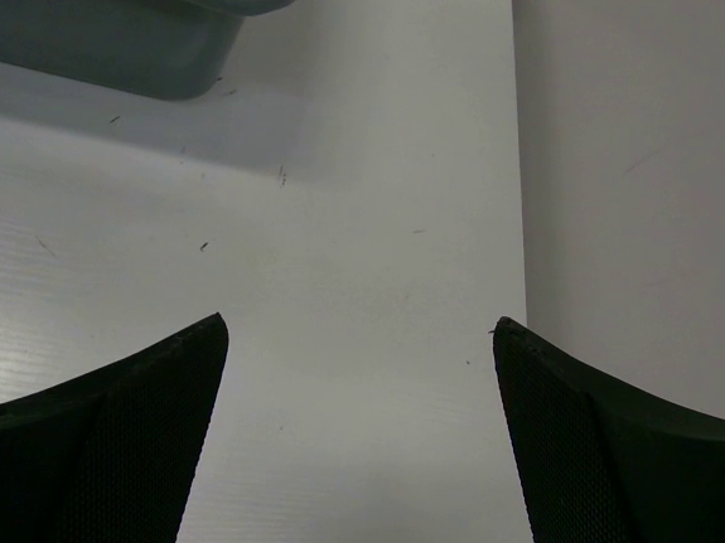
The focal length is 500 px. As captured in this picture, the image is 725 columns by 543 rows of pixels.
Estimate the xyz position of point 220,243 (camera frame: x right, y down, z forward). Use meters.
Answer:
(-0.096, -0.019, 0.336)

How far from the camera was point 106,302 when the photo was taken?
298mm

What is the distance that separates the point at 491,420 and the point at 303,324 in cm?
16.9

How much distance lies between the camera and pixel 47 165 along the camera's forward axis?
0.999 feet

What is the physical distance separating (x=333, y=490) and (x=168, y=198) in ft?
0.723

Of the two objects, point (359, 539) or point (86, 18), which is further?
point (359, 539)

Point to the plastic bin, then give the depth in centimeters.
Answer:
(151, 39), 28.1 centimeters

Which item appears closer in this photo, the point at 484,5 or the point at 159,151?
the point at 159,151

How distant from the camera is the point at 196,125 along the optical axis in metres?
0.351

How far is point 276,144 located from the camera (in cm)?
37.5

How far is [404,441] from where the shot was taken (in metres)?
0.353

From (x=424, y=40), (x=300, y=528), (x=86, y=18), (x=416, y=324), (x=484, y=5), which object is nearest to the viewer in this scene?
(x=86, y=18)

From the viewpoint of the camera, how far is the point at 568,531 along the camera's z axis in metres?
0.090

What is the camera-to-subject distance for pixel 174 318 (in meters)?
0.311

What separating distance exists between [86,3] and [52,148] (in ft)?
0.313

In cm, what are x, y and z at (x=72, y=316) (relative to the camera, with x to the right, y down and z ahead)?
(-16.7, 2.6, 28.8)

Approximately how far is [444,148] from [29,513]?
1.389ft

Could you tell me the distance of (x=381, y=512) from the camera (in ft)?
1.090
